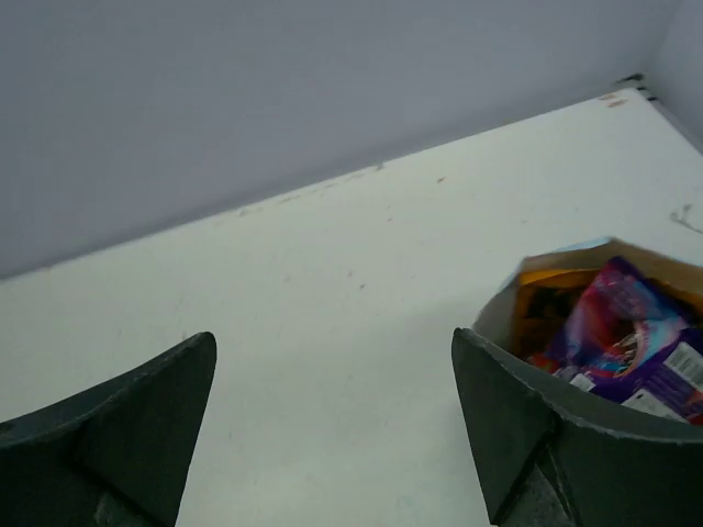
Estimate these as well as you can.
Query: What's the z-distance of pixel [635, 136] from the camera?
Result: 66.1 cm
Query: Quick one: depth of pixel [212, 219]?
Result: 68.4 cm
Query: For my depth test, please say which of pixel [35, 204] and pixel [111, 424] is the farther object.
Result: pixel [35, 204]
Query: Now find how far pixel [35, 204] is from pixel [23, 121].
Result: 14.0 cm
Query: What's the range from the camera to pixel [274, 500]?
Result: 46.6 cm
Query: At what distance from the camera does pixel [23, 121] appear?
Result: 50.4 cm
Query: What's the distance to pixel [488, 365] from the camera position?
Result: 11.2 cm
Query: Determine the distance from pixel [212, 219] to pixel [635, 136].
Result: 67.8 cm
